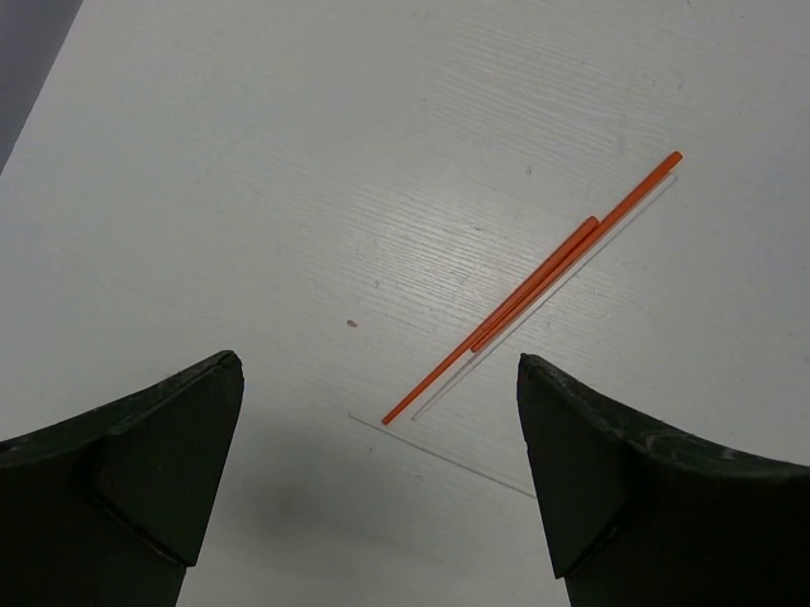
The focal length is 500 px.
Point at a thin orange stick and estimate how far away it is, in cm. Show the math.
Pixel: (591, 221)
Opposite edges: (386, 424), (595, 220)
Apparent size = √((595 - 386)² + (424 - 220)²) = 292 px
Physical size ≈ 18.7 cm
Distance = focal length · physical size / apparent size = 500 · 18.7 / 292 = 32.0 cm
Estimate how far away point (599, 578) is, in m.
0.089
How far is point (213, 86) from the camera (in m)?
0.329
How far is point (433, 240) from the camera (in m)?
0.321
